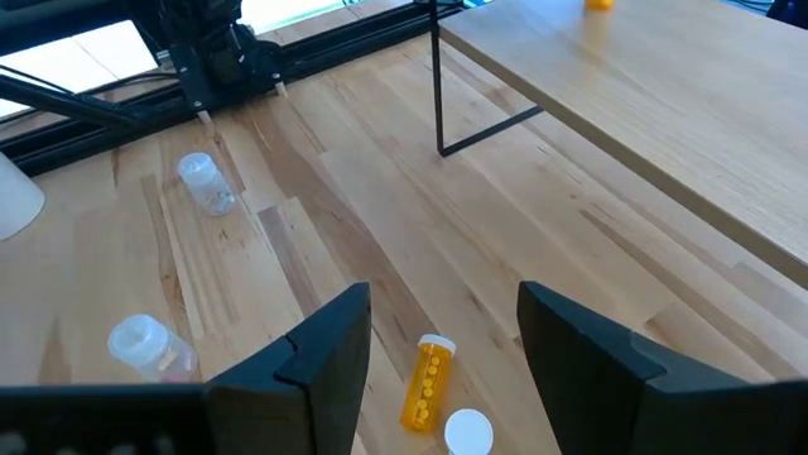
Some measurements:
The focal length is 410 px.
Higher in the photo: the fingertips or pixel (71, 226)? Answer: Pixel (71, 226)
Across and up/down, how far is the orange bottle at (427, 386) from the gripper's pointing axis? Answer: Left 1 mm, down 150 mm
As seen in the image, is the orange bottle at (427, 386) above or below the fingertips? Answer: Below
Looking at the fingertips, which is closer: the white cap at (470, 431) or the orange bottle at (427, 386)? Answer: The white cap
